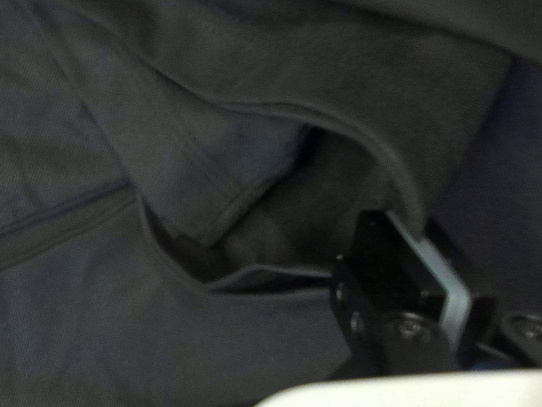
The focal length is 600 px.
From where this photo was taken, how far away is the t-shirt at [72, 323]? In meters, please.
0.215m

Can you tell how far the surface at [442, 161] is from the camera? In meters, please.
0.175m

Camera-wise, the surface at [409, 287] or the surface at [161, 264], which is closer?
the surface at [409, 287]

What's the z-distance of the surface at [98, 124] from the camera? In meters, please.
0.200m

What distance separates the surface at [422, 22] from the camera? In meters, please.
0.193m

the depth at the surface at [117, 94]? In meters, please.
0.193m

